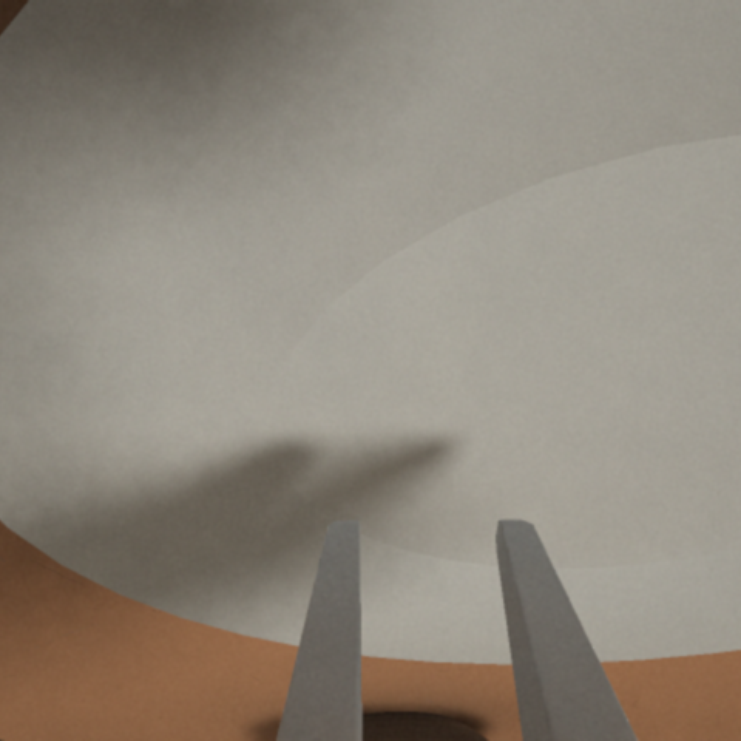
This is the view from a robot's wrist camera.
Distance from the fingertips to the plate at (403, 309): 3 cm.
From the end effector fingertips to pixel (56, 695) it is 27 cm.
From the end effector fingertips to pixel (176, 649) it is 17 cm.
